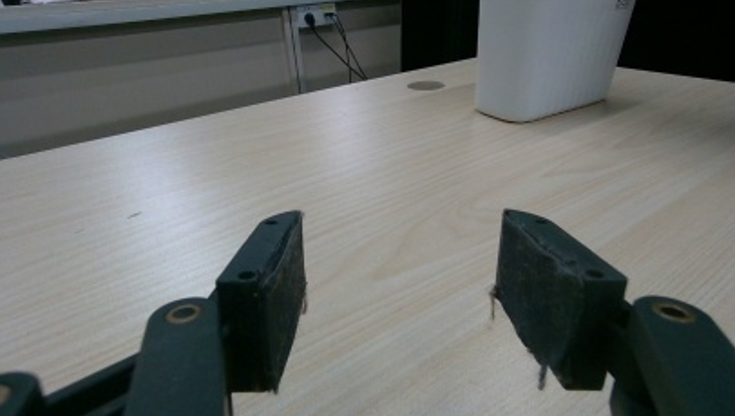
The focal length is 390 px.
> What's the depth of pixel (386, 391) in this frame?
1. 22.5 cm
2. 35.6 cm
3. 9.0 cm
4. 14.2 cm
4
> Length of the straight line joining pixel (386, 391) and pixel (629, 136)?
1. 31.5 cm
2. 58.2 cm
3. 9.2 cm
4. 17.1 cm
1
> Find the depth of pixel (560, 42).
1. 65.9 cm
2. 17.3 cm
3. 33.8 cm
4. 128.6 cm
3
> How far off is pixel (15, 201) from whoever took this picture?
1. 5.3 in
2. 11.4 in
2
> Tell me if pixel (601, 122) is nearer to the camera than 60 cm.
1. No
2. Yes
2
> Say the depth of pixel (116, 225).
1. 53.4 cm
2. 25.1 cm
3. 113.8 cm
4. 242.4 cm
2
